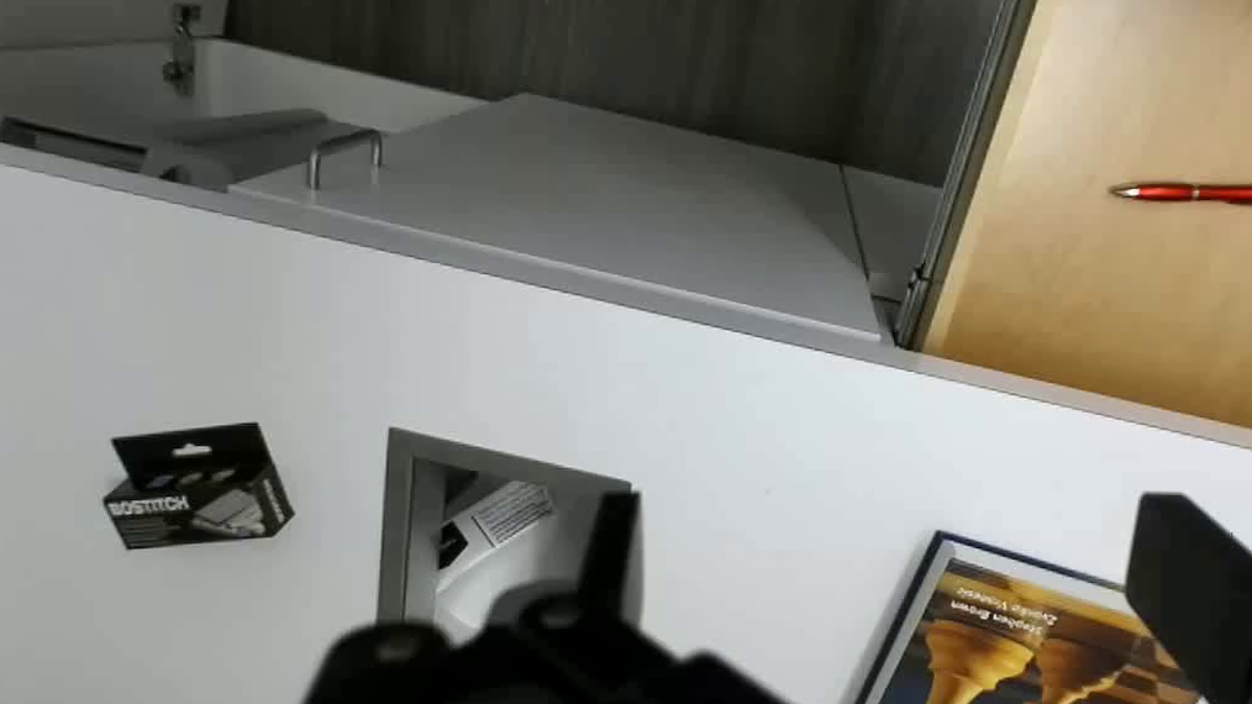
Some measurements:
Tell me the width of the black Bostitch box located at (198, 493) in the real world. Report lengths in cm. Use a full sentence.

From the image, the width of the black Bostitch box located at (198, 493) is estimated at 7.5 centimetres.

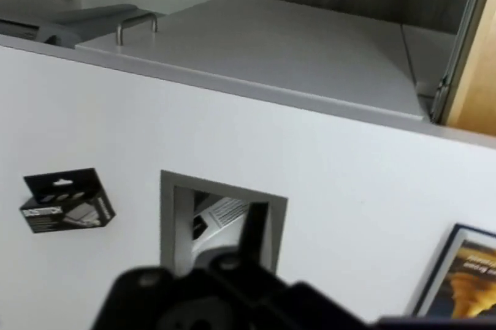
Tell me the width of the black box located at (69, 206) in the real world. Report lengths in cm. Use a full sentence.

From the image, the width of the black box located at (69, 206) is estimated at 7.6 centimetres.

